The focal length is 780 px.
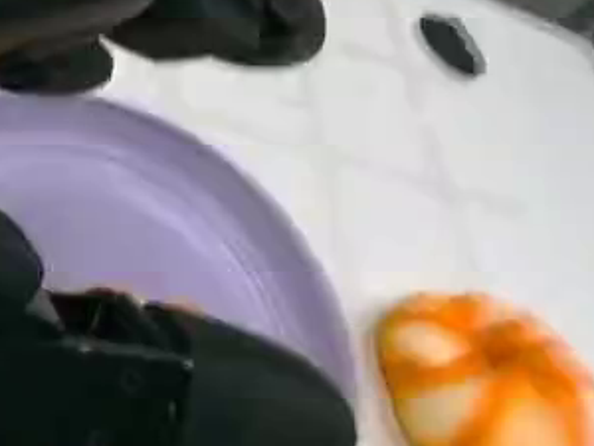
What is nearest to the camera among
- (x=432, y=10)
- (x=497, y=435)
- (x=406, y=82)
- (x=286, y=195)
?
(x=497, y=435)

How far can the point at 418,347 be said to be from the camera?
13.44 inches

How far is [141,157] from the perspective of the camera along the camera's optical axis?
31.9 cm

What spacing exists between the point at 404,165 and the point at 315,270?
14.9 centimetres

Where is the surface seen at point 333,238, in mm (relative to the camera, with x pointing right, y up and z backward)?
(17, -8, -386)

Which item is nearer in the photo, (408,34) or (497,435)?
(497,435)

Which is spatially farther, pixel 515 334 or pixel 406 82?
pixel 406 82

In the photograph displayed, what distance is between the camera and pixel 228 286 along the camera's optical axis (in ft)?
1.05

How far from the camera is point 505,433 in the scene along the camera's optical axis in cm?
32.3

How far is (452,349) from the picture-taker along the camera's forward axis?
1.119ft

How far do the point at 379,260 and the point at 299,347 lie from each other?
0.301 ft

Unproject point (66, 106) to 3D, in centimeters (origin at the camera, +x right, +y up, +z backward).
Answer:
(-9.1, 4.7, -30.0)

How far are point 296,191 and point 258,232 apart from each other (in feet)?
0.21

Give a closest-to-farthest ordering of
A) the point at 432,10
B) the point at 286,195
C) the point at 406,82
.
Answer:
the point at 286,195 → the point at 406,82 → the point at 432,10

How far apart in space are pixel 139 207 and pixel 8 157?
0.06 meters

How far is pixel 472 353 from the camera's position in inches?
13.50

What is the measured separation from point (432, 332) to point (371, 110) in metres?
0.17

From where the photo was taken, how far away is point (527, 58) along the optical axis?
0.62 meters

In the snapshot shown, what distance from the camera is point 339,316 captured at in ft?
1.04

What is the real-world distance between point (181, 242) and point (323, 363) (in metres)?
0.07

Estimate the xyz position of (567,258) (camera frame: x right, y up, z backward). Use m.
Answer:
(0.159, -0.021, -0.496)

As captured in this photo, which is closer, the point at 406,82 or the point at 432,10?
the point at 406,82

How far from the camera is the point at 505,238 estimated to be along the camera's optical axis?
47.1cm
